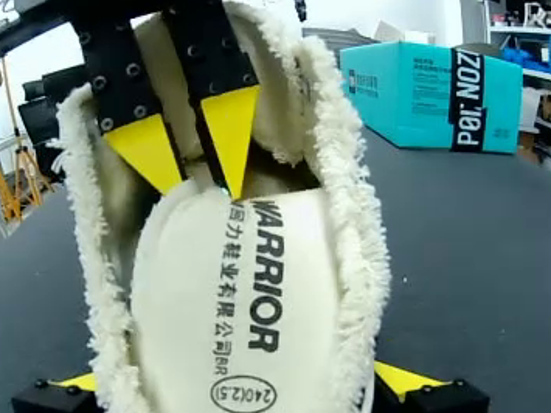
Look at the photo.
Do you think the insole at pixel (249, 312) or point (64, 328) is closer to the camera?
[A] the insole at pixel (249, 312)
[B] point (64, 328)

A

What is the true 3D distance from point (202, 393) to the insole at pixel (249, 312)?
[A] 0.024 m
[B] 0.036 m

A

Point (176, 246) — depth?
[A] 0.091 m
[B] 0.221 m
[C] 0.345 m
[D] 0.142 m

A

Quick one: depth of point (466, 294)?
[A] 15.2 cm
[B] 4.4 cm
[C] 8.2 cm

A

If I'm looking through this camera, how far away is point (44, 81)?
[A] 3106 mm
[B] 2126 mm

B

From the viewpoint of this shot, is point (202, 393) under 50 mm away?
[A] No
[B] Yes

A

